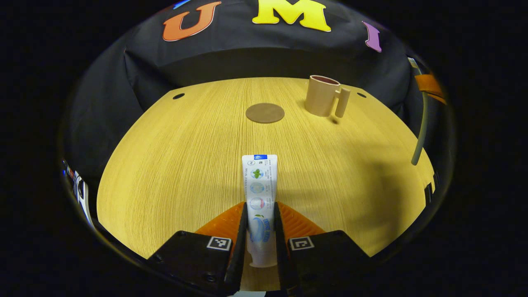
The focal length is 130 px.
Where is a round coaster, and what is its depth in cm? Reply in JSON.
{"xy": [262, 112], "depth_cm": 28.8}
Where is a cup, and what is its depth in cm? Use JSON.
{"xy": [323, 86], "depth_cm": 22.2}
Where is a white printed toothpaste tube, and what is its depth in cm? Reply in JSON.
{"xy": [259, 164], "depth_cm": 13.5}
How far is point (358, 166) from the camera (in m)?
0.186
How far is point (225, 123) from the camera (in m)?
0.265
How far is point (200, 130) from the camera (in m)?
0.251
